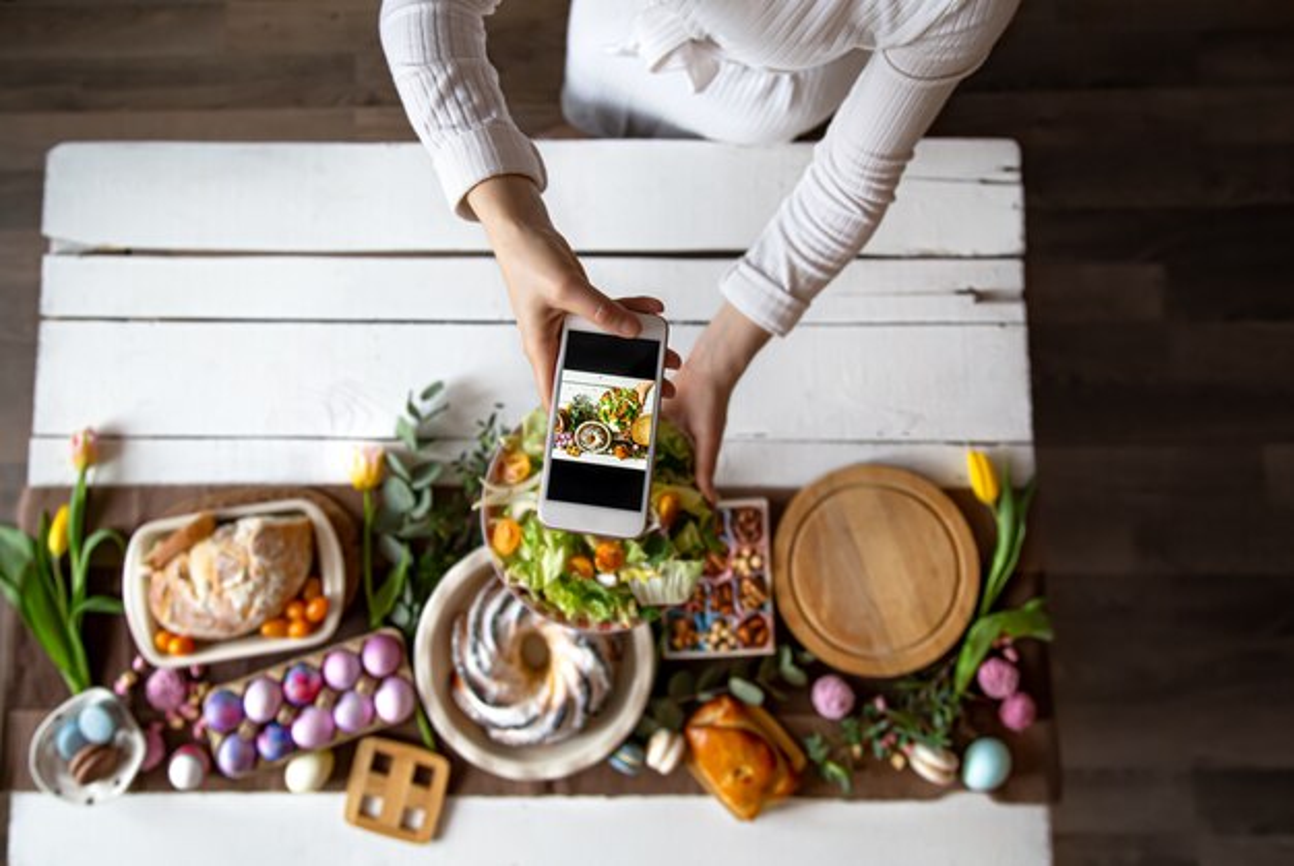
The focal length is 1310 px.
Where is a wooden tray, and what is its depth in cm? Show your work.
Location: (875, 571)
Edges: (817, 480), (931, 662)
Size in the image = √((931 - 817)² + (662 - 480)²) = 215 px
Physical size ≈ 26.4 cm
Distance = focal length · physical size / size in the image = 1310 · 26.4 / 215 = 160.9 cm
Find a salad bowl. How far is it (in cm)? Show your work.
Location: (590, 559)
Edges: (482, 519), (720, 552)
Size in the image = √((720 - 482)² + (552 - 519)²) = 240 px
Physical size ≈ 26.2 cm
Distance = focal length · physical size / size in the image = 1310 · 26.2 / 240 = 143.0 cm
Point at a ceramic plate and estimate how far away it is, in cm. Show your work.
Location: (474, 734)
Edges: (416, 637), (623, 740)
Size in the image = √((623 - 416)² + (740 - 637)²) = 231 px
Physical size ≈ 27.5 cm
Distance = focal length · physical size / size in the image = 1310 · 27.5 / 231 = 156.0 cm
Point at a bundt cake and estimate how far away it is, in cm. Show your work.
Location: (528, 670)
Edges: (453, 633), (600, 709)
Size in the image = √((600 - 453)² + (709 - 633)²) = 165 px
Physical size ≈ 19.5 cm
Distance = focal length · physical size / size in the image = 1310 · 19.5 / 165 = 154.8 cm
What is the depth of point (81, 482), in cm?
162.5
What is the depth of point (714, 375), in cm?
143.5
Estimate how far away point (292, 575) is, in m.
1.55
